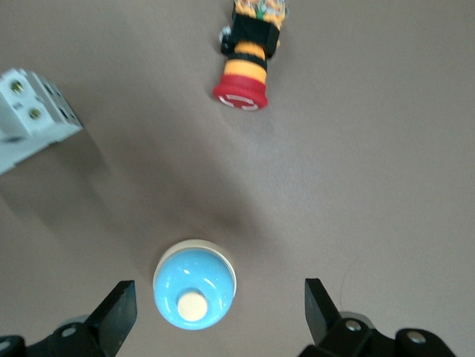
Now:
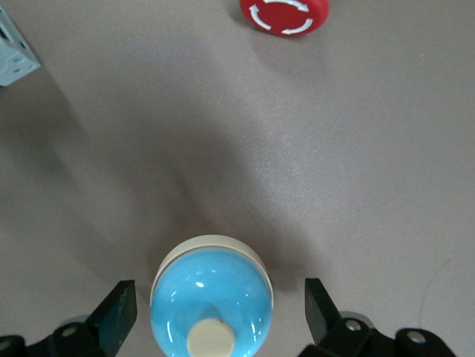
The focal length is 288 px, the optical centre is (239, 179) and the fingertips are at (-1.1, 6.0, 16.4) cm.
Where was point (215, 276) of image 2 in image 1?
[197, 267]
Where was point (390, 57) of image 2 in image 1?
[315, 120]
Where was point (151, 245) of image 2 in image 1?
[154, 247]
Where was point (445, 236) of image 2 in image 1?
[357, 240]
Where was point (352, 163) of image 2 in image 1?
[292, 190]
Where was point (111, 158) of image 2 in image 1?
[128, 189]
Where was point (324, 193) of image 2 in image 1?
[273, 210]
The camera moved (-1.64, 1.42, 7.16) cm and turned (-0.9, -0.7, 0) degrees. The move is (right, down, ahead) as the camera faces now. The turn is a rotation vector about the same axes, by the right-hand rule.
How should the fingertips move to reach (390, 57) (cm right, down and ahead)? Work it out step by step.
Match in image 1: (315, 120)
Lens distortion: small
Without the rotation = (315, 120) rotated by (0.9, 0.7, 0) degrees = (319, 115)
Disparity in x = 319 - 390 = -71 px
Pixels from centre = 319 - 239 = 80 px
Depth = (focal length × move right - pixels from centre × move ahead) / disparity = (288 × (-1.64) - 80 × 7.16) / (-71) = (-472.32 - 572.8) / (-71) = -1045.12 / (-71) = 14.7 cm
Right of the camera = (x - centre x) × depth / focal length = (390 - 239) × 14.7 / 288 = 7.7 cm
Down from the camera = (y - centre y) × depth / focal length = (57 - 179) × 14.7 / 288 = -6.2 cm
From the fingertips = (right, down, depth) - fingertips = (7.7, -6.2, 14.7) - (-1.1, 6.0, 16.4) = (8.8, -12.2, -1.7) cm
If I closed now, would that point be between the fingertips? no
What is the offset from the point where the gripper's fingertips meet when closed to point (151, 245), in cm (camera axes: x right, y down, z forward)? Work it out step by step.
Match in image 1: (154, 247)
Lens distortion: small
Without the rotation = (154, 247) rotated by (0.9, 0.7, 0) degrees = (158, 242)
Disparity in x = 158 - 151 = 7 px, too small to triangulate
Estimated depth ≈ 15.1 cm
Right of the camera = (x - centre x) × depth / focal length = (151 - 239) × 15.1 / 288 = -4.6 cm
Down from the camera = (y - centre y) × depth / focal length = (245 - 179) × 15.1 / 288 = 3.5 cm
From the fingertips = (right, down, depth) - fingertips = (-4.6, 3.5, 15.1) - (-1.1, 6.0, 16.4) = (-3.5, -2.5, -1.3) cm
If I closed now, would that point be between the fingertips? no
